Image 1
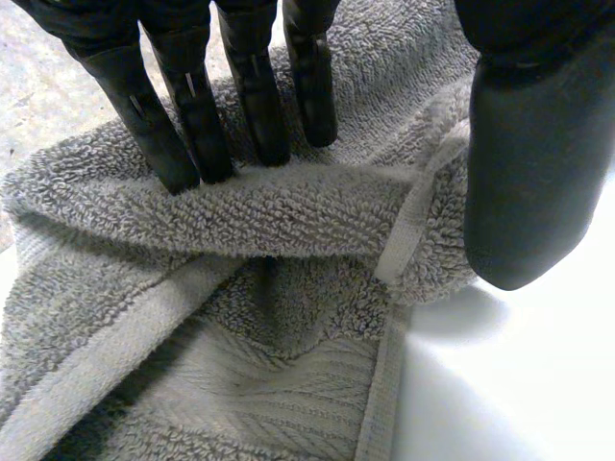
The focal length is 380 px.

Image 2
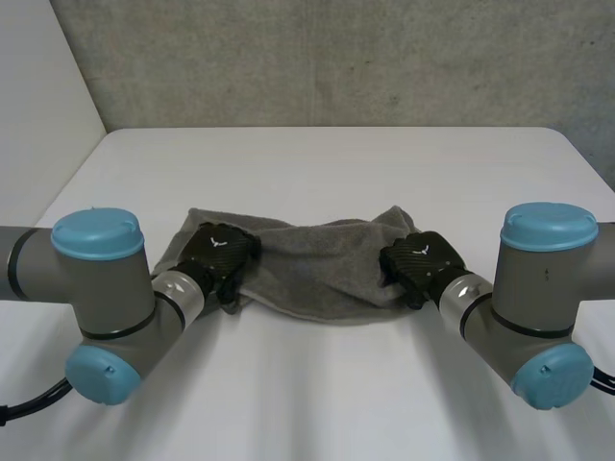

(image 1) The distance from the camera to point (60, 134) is 53.2 cm.
